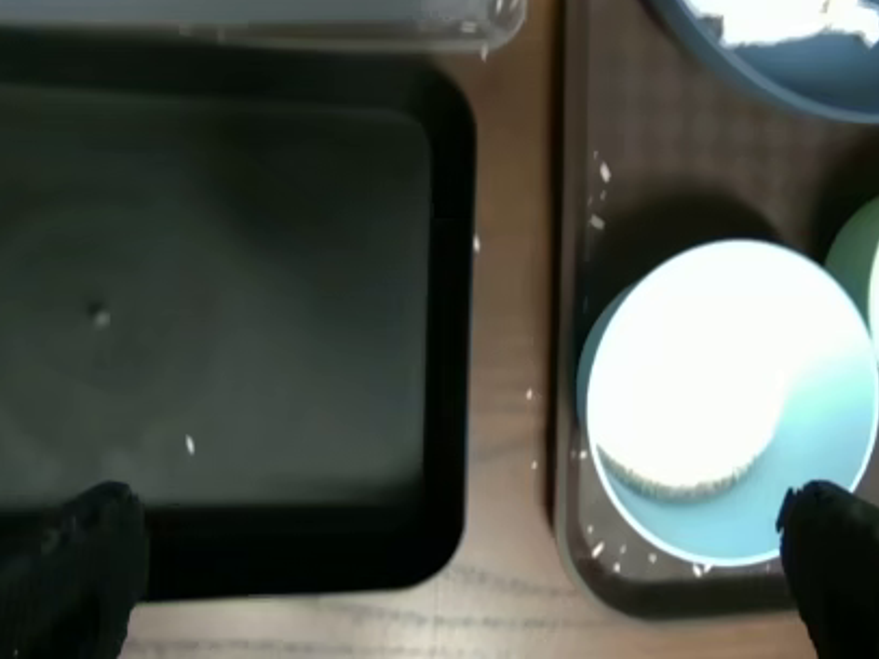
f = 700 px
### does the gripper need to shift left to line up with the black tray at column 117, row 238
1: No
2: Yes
2

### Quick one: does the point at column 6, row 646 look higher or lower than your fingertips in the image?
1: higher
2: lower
2

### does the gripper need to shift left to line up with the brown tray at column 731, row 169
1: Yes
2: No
2

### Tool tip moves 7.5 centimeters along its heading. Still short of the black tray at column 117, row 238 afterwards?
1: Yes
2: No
1

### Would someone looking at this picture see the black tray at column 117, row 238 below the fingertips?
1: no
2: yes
1

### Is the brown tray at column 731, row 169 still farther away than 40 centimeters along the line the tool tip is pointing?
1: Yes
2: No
2

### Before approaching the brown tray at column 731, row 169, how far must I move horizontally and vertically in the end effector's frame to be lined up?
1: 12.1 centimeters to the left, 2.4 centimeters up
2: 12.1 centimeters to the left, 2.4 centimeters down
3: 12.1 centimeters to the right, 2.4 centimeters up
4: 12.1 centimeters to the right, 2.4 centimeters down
4

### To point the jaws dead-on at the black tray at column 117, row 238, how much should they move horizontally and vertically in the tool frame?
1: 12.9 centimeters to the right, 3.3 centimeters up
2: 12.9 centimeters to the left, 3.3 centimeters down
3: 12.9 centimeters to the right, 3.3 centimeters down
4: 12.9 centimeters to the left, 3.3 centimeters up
2

